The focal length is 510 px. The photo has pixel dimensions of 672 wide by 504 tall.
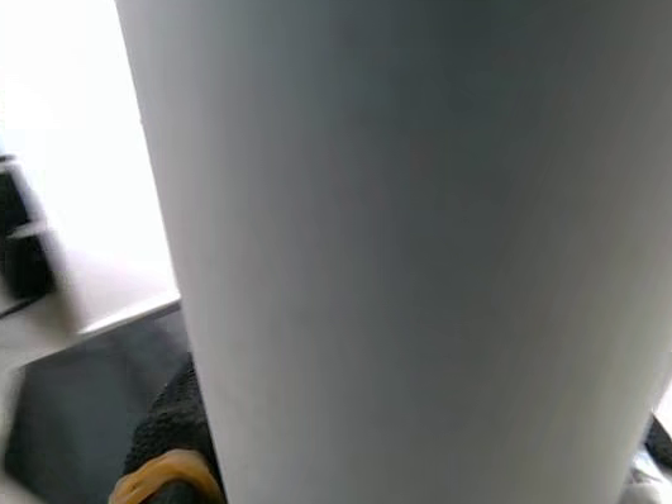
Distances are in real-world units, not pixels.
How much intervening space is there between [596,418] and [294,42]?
4.4 cm

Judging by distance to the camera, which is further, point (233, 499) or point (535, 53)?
point (233, 499)

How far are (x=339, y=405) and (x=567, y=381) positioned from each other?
0.021 m

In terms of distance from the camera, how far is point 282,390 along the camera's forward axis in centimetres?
5.0

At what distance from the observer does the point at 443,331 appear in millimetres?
43

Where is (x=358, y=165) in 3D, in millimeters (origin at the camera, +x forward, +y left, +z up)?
(39, -2, 6)

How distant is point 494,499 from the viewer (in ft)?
0.170

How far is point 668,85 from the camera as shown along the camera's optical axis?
37 millimetres

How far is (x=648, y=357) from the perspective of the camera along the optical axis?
4.9cm

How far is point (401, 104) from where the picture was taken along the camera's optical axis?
3.7 centimetres

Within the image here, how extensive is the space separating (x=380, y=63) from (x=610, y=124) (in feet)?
0.056

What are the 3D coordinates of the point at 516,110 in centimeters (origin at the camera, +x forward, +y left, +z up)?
(3.6, -1.3, 1.0)

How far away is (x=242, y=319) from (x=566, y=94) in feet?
0.110

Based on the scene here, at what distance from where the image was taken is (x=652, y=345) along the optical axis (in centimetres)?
4.9

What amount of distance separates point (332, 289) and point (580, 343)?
2.2cm

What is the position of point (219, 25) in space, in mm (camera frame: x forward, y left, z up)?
(38, 9, 17)

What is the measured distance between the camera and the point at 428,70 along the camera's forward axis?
0.036 metres

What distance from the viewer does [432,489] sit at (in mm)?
51
